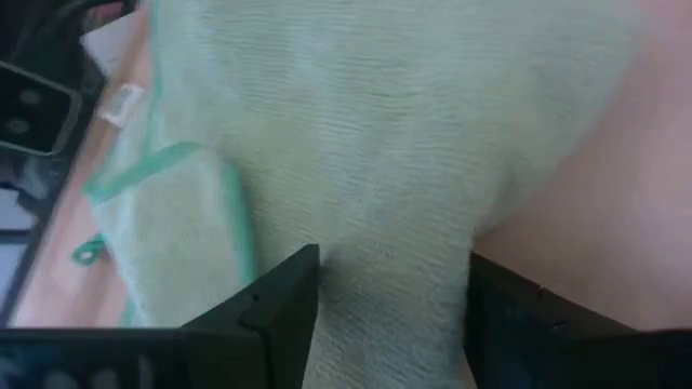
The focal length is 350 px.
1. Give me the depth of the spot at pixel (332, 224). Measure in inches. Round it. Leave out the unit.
5
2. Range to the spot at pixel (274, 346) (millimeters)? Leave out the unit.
63
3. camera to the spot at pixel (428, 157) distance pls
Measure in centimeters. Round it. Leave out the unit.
11
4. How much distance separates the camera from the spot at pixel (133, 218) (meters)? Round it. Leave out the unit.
0.14
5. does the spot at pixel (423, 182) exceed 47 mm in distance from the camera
Yep
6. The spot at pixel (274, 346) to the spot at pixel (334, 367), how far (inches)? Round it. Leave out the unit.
2
